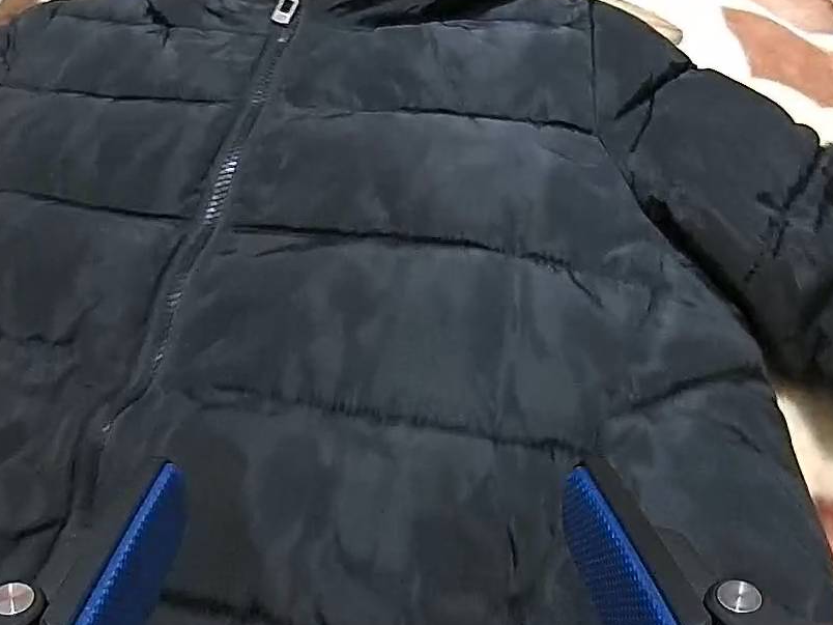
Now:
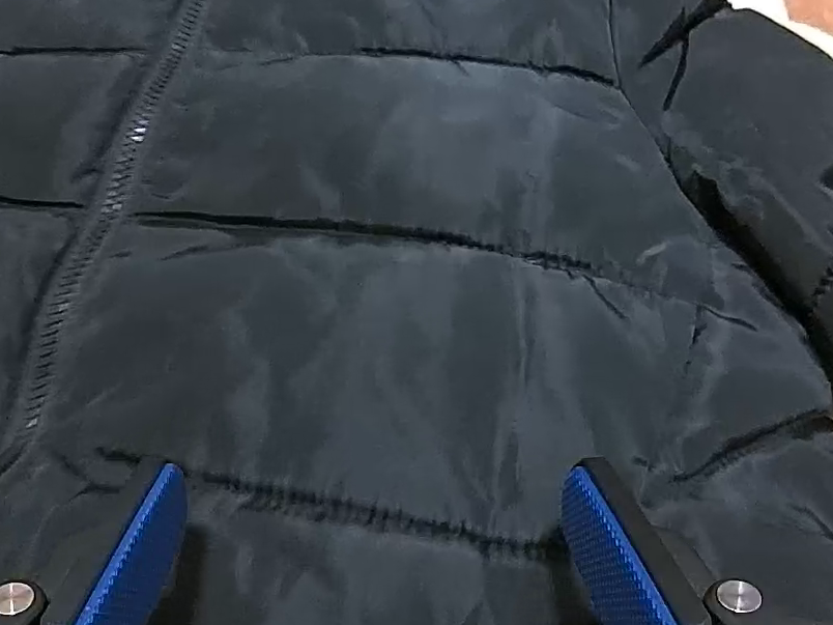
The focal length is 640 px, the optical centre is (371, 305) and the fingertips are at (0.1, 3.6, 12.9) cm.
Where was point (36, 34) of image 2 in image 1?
[137, 84]
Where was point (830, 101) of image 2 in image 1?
[770, 139]
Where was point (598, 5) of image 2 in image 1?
[583, 72]
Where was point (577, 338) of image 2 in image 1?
[560, 310]
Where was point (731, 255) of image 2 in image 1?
[678, 255]
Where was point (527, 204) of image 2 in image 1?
[524, 220]
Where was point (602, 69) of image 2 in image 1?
[583, 122]
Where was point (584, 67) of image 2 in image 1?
[570, 121]
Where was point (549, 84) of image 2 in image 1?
[543, 134]
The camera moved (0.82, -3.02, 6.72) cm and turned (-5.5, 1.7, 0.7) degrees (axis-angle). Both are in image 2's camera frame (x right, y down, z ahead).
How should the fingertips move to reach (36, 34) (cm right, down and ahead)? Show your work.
In image 1: (137, 84)
Lens distortion: too large to triangulate
Estimated depth ~ 23.3 cm
Right of the camera ~ -14.6 cm
Down from the camera ~ -11.8 cm
From the fingertips = (right, down, depth) - fingertips = (-14.6, -11.8, 23.3) - (0.1, 3.6, 12.9) = (-14.7, -15.4, 10.4) cm
Between the fingers? no
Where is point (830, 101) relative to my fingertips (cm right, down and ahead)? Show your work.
In image 1: (770, 139)
Lens distortion: too large to triangulate
Estimated depth ~ 19.9 cm
Right of the camera ~ 18.5 cm
Down from the camera ~ -8.3 cm
From the fingertips = (right, down, depth) - fingertips = (18.5, -8.3, 19.9) - (0.1, 3.6, 12.9) = (18.4, -11.9, 7.0) cm
Between the fingers? no
